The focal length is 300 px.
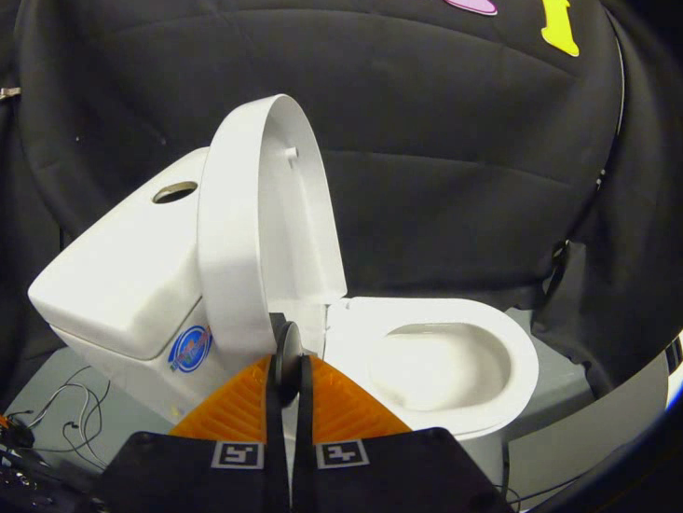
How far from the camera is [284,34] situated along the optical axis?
17.35 inches

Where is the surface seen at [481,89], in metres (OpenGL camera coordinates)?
(0.356, 0.433, -0.544)

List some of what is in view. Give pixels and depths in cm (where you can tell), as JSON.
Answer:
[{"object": "round flush button", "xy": [174, 192]}, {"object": "lid", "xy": [258, 228]}, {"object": "grey floor", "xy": [126, 423], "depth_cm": 51.0}, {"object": "blue sticker", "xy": [191, 348]}]

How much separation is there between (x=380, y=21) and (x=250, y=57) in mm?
297

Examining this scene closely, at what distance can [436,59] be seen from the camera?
495mm

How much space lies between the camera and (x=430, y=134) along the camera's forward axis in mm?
633

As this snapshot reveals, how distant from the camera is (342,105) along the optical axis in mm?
574

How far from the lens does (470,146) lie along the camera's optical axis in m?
0.657

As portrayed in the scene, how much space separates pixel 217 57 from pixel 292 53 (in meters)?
0.163

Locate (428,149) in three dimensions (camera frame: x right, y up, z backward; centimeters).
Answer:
(21.8, 28.6, -66.0)

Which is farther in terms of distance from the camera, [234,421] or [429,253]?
[429,253]

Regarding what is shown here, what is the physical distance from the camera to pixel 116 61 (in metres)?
0.400

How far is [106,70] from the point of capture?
409mm

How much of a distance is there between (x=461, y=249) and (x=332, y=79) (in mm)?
666

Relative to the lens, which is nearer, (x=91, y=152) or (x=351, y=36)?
(x=351, y=36)

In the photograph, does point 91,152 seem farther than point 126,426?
Yes

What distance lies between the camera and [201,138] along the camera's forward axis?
59.7cm

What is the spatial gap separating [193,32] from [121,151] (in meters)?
0.417
